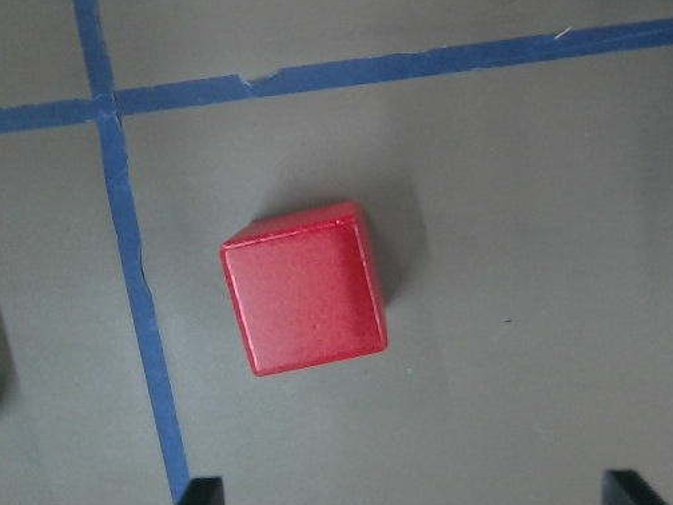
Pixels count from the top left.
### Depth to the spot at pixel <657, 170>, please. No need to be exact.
Maybe 244 mm.

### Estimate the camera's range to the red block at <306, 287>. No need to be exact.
The camera is 207 mm from the red block at <306, 287>.

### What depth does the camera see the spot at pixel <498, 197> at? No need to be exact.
About 250 mm.

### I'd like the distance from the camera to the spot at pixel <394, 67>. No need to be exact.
Looks like 242 mm.

